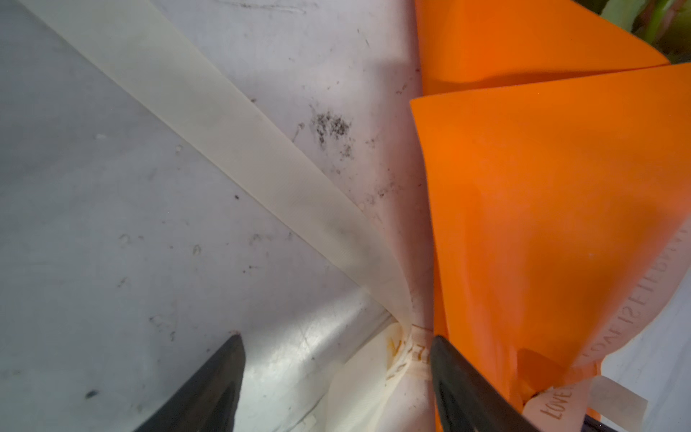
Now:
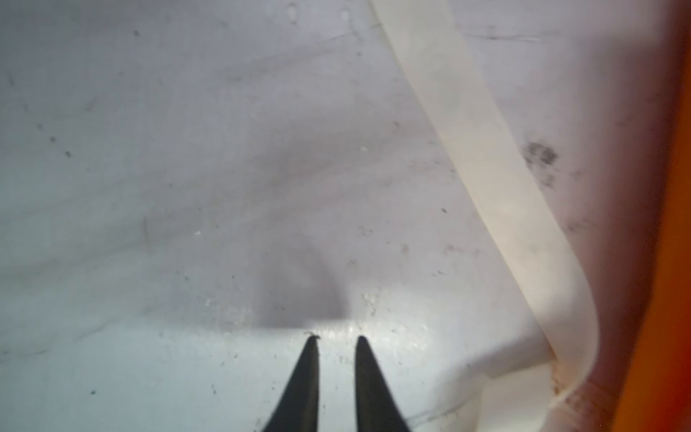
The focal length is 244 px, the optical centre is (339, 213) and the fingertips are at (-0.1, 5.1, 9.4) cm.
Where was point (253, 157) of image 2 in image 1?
out of view
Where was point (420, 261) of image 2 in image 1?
[221, 259]
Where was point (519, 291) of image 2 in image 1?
[333, 264]
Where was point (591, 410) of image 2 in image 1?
[428, 355]
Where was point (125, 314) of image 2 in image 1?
out of view
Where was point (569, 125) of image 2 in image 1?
[353, 95]
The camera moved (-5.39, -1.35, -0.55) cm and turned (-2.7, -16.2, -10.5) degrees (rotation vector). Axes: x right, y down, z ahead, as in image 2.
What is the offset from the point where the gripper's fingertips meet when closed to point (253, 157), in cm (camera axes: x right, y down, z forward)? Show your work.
In image 1: out of view, so can't triangulate
Depth by eye ≈ 9.1 cm
Right of the camera ≈ -3.2 cm
Down from the camera ≈ -1.9 cm
From the fingertips = (right, down, depth) - fingertips = (-3.2, -1.9, 9.1) - (-0.1, 5.1, 9.4) = (-3.1, -7.0, -0.3) cm
Would the fingertips close on that exact spot? no
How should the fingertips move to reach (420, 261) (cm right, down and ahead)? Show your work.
In image 1: (221, 259)
Lens distortion: small
With the camera's turn undone = (221, 259) rotated by (2.7, 16.2, 10.5) degrees = (293, 229)
Shift in x = 293 - 420 = -127 px
Pixels from centre = 293 - 339 = -46 px
Depth = (focal length · move right - pixels from centre · move ahead) / shift = (244 · (-5.39) - (-46) · (-0.55)) / (-127) = (-1315.16 - 25.3) / (-127) = -1340.46 / (-127) = 10.6 cm
Right of the camera = (x - centre x) · depth / focal length = (420 - 339) · 10.6 / 244 = 3.5 cm
Down from the camera = (y - centre y) · depth / focal length = (261 - 213) · 10.6 / 244 = 2.1 cm
From the fingertips = (right, down, depth) - fingertips = (3.5, 2.1, 10.6) - (-0.1, 5.1, 9.4) = (3.6, -3.0, 1.2) cm
Would the fingertips close on that exact spot? no
